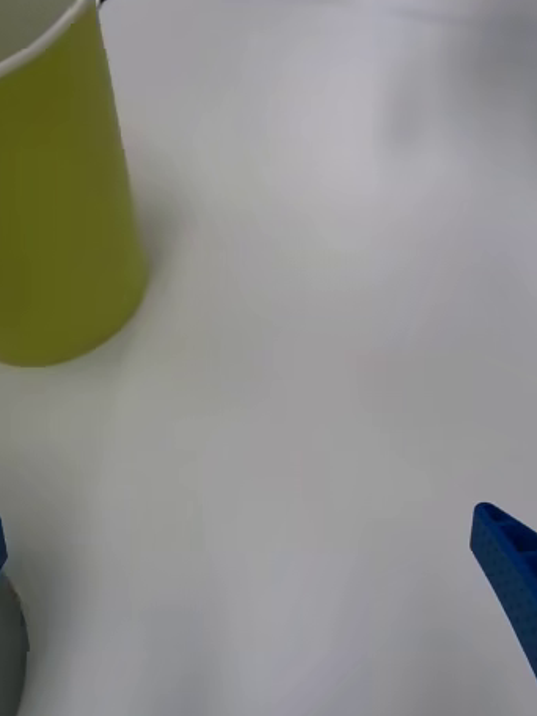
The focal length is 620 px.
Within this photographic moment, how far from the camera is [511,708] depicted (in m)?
0.314

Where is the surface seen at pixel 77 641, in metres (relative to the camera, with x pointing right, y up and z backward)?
(-0.108, -0.161, -0.345)

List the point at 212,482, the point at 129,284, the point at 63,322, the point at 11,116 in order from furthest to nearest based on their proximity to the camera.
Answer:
the point at 129,284, the point at 63,322, the point at 212,482, the point at 11,116

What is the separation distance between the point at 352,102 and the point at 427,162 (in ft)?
0.367

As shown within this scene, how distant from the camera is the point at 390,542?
1.195 ft

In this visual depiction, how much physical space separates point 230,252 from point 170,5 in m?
0.427

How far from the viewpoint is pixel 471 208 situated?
0.510 m

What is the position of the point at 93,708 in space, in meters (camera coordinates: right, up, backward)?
(-0.094, -0.188, -0.325)

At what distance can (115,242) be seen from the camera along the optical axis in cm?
41.5

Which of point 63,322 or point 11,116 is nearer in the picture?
point 11,116

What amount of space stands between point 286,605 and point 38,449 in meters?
0.196

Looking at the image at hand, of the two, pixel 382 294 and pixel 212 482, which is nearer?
pixel 212 482

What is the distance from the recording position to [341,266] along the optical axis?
0.485 meters

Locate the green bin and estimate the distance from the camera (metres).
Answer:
(10,193), 0.318 metres

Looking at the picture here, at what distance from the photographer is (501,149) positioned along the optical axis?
1.790 ft

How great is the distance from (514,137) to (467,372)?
0.846 feet

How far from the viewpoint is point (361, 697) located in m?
0.320

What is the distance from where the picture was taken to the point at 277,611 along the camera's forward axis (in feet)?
1.137
